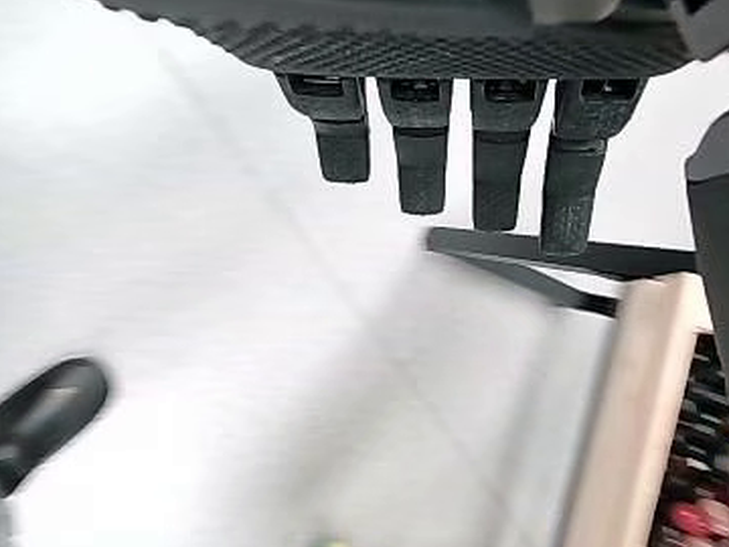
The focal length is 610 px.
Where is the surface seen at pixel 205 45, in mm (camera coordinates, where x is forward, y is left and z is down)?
(601, 146, -215)

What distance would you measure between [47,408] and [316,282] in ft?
0.860

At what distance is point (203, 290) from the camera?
24.60 inches

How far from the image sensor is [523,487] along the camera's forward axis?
0.859 m

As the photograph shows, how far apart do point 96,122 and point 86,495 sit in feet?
1.093

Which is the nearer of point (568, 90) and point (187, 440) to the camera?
point (568, 90)

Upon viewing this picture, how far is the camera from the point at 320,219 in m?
0.670

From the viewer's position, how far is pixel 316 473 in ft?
2.266

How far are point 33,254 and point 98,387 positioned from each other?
0.128 meters

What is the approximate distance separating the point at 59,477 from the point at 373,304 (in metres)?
0.333

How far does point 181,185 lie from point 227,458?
0.900 feet

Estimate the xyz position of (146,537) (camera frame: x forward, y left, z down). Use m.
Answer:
(0.622, 0.201, 0.249)

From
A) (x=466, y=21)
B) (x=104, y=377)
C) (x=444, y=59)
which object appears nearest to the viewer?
(x=466, y=21)

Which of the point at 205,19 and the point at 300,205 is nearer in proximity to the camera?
the point at 205,19

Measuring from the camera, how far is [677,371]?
1.276 ft

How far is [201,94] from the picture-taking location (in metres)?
0.605

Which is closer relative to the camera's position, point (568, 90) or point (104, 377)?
point (568, 90)

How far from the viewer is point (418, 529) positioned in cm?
76.4

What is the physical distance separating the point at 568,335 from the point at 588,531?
472mm

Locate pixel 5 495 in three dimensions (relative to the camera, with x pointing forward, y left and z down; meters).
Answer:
(0.537, 0.281, 0.175)

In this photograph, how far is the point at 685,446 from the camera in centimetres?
42.2

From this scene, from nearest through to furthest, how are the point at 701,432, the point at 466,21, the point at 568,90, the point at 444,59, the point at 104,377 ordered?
the point at 466,21
the point at 444,59
the point at 568,90
the point at 701,432
the point at 104,377

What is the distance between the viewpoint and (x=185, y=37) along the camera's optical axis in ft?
1.947
